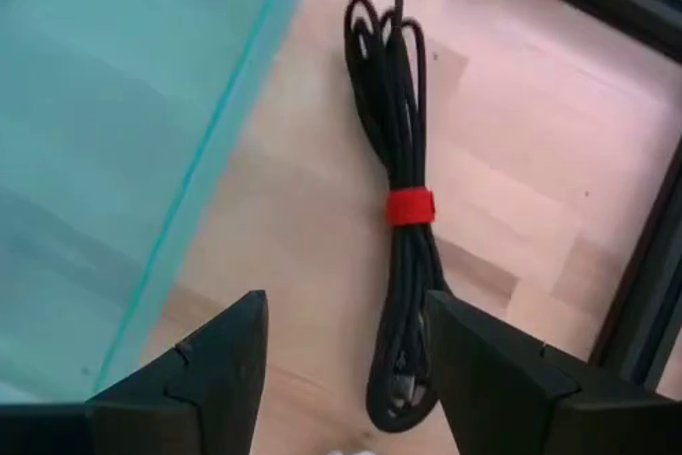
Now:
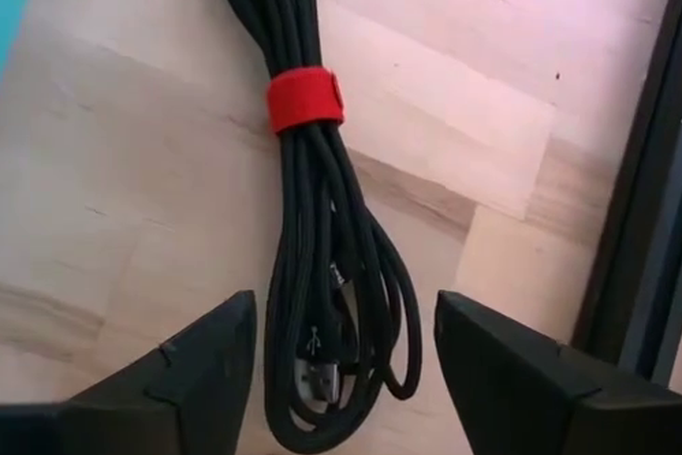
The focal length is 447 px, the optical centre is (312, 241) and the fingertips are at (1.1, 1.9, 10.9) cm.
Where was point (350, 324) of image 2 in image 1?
[424, 352]
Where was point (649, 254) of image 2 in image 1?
[639, 330]
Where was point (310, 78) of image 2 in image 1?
[416, 195]
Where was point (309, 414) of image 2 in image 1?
[393, 407]
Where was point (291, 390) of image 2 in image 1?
[386, 391]
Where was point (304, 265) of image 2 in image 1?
[403, 315]
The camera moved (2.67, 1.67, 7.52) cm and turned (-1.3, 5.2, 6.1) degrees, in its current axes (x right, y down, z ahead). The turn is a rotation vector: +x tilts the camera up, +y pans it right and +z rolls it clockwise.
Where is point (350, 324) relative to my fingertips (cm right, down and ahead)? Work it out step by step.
Same point in image 1: (424, 352)
Lens distortion: small
Without the rotation = (424, 352) rotated by (1.3, -5.2, -6.1) degrees = (392, 329)
Disparity in x = 392 - 350 = 42 px
Pixels from centre = 392 - 312 = 80 px
Depth = (focal length * move right - pixels from centre * move ahead) / disparity = (447 * 2.67 - 80 * 7.52) / 42 = (1193.49 - 601.6) / 42 = 591.89 / 42 = 14.1 cm
Right of the camera = (x - centre x) * depth / focal length = (350 - 312) * 14.1 / 447 = 1.2 cm
Down from the camera = (y - centre y) * depth / focal length = (324 - 241) * 14.1 / 447 = 2.6 cm
From the fingertips = (right, down, depth) - fingertips = (1.2, 2.6, 14.1) - (1.1, 1.9, 10.9) = (0.1, 0.7, 3.2) cm
Is that point where the fingertips would close? no
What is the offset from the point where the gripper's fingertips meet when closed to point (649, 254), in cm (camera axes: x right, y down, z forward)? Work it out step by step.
Same point in image 1: (639, 330)
Lens distortion: small
Without the rotation = (639, 330) rotated by (1.3, -5.2, -6.1) degrees = (586, 284)
Disparity in x = 586 - 649 = -63 px
Pixels from centre = 586 - 312 = 274 px
Depth = (focal length * move right - pixels from centre * move ahead) / disparity = (447 * 2.67 - 274 * 7.52) / (-63) = (1193.49 - 2060.48) / (-63) = -866.99 / (-63) = 13.8 cm
Right of the camera: about 10.6 cm
Down from the camera: about 0.4 cm
From the fingertips = (right, down, depth) - fingertips = (10.6, 0.4, 13.8) - (1.1, 1.9, 10.9) = (9.5, -1.5, 2.9) cm
Is that point where the fingertips would close? no
